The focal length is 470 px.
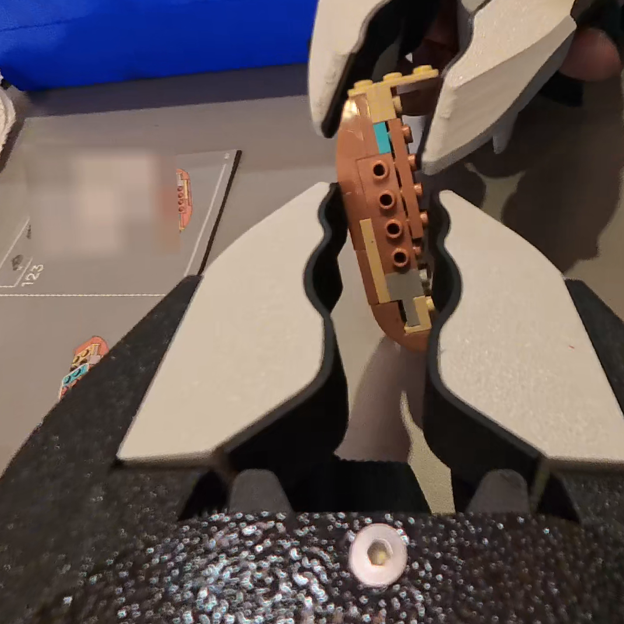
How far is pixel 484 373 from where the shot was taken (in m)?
0.072

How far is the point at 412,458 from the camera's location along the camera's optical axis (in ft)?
0.576

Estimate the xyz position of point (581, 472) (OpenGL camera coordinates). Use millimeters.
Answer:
(36, -21, -61)

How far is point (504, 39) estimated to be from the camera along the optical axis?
105 millimetres

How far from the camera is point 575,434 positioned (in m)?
0.063

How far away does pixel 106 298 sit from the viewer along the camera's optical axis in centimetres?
24.9

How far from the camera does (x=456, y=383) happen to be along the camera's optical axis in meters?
0.071

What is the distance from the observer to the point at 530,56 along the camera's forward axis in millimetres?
104

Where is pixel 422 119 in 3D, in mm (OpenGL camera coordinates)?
(62, 105, -235)

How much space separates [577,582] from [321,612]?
0.084 feet

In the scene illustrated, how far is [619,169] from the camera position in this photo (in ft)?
0.621

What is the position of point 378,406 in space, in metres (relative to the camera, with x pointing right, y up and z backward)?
(0.028, -0.034, -0.187)

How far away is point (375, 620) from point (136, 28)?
33.1 centimetres

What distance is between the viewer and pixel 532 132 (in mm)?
213
